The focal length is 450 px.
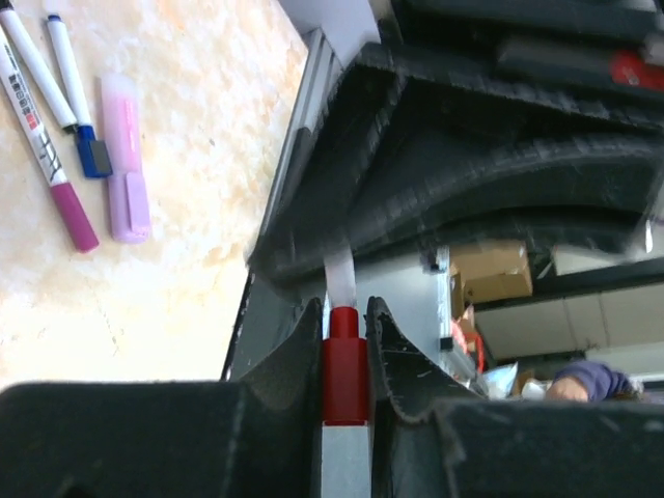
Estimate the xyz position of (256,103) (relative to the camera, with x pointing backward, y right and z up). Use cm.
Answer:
(-48.1, -8.0, 15.6)

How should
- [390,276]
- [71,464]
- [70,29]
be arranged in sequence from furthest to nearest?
1. [390,276]
2. [70,29]
3. [71,464]

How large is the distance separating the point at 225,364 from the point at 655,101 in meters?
0.332

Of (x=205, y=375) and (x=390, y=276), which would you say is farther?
(x=390, y=276)

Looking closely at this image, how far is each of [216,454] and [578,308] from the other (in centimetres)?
446.8

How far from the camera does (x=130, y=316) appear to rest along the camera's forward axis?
0.296 m

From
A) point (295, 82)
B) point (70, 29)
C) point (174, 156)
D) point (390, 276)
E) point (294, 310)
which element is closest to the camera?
point (70, 29)

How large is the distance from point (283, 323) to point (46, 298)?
22.0cm

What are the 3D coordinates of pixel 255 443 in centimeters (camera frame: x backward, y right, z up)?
(-4.2, -0.7, -1.8)

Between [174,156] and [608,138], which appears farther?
[174,156]

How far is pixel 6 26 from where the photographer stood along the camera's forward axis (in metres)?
0.259

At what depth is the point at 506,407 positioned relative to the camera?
33 millimetres

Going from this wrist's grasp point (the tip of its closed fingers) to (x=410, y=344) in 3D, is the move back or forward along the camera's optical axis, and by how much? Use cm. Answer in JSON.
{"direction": "back", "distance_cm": 4.8}

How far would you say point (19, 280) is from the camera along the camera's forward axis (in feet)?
0.793

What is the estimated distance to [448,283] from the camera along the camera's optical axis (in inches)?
37.06

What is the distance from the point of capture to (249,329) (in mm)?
391

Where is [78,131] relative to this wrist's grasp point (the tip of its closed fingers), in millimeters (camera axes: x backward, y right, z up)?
(-135, -164, 93)

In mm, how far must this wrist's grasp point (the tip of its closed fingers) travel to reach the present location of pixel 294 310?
309

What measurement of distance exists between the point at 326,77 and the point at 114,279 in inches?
18.53

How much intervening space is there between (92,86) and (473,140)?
11.04 inches

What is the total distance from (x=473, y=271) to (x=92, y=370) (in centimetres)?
362.7

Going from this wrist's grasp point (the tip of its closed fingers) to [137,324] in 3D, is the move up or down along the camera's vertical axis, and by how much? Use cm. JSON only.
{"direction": "down", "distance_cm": 3.0}

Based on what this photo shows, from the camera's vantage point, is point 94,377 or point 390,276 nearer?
point 94,377

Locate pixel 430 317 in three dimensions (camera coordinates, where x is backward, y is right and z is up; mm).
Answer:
(-824, 182, -128)

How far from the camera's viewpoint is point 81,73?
0.301 metres

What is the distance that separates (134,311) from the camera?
0.979ft

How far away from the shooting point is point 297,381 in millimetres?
80
